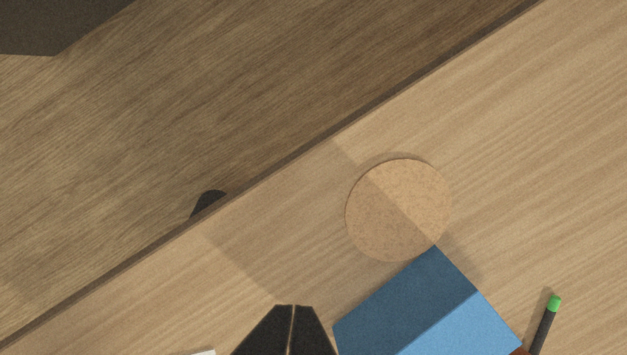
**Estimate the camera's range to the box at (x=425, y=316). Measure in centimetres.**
about 28 cm

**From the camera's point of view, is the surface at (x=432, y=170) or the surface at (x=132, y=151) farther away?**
the surface at (x=132, y=151)

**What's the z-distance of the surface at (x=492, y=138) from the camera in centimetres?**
about 31 cm

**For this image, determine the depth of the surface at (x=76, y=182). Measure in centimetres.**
about 90 cm

